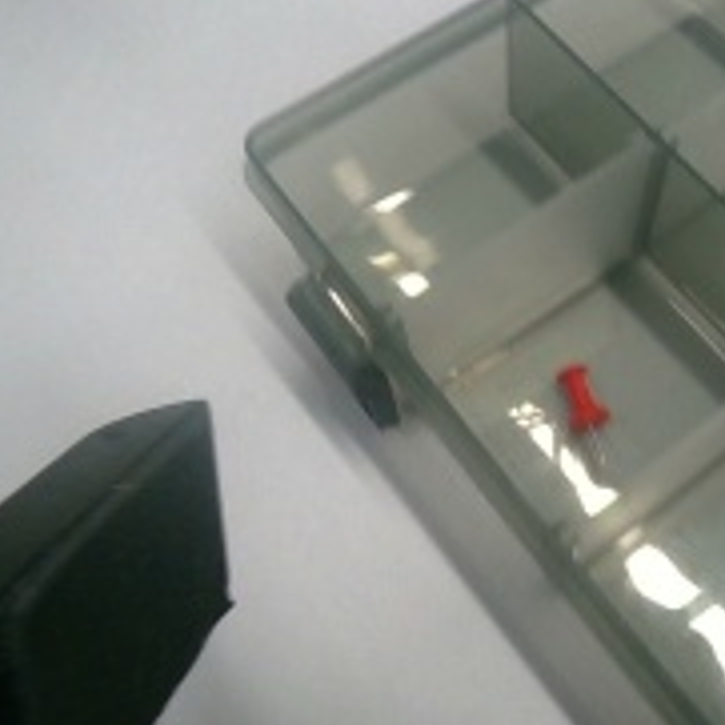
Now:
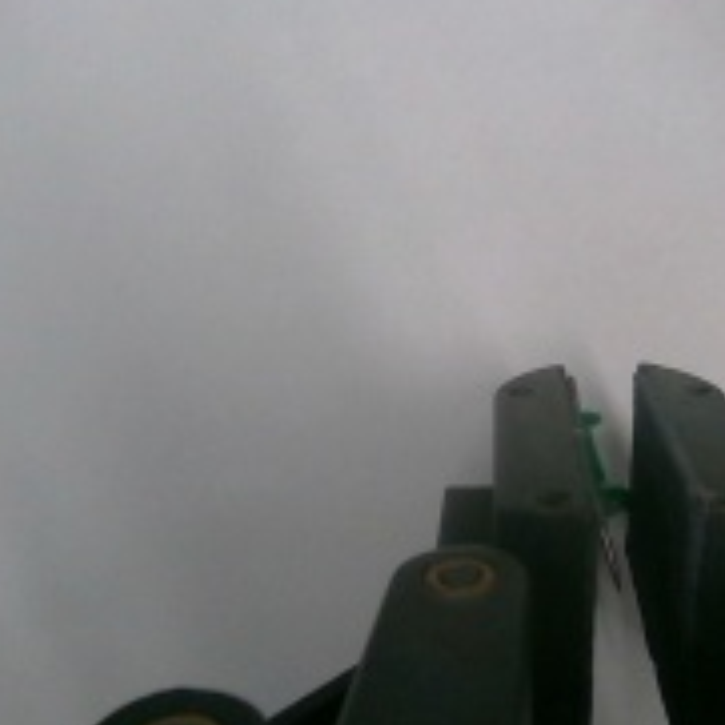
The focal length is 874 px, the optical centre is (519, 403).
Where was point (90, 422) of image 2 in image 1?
out of view
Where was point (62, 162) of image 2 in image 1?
out of view
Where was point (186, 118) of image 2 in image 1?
out of view
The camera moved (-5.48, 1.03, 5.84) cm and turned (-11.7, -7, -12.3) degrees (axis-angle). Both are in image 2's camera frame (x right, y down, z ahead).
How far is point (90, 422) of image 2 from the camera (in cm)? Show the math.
Match in image 1: out of view, so can't triangulate
Depth by eye ≈ 12.3 cm
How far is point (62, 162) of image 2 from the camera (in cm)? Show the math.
Match in image 1: out of view, so can't triangulate
Depth by eye ≈ 13.1 cm
